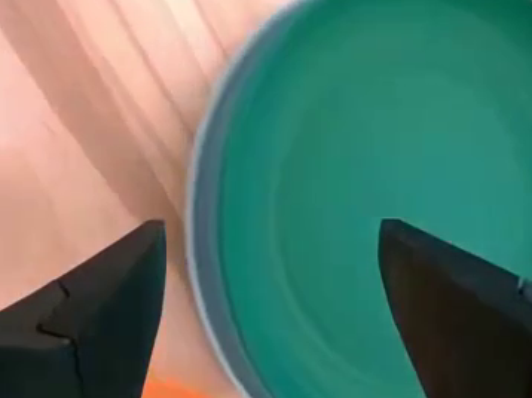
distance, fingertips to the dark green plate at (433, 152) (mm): 172
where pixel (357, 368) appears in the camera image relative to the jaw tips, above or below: below
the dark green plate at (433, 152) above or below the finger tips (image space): above
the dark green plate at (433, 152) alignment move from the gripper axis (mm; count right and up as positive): [93, -32]
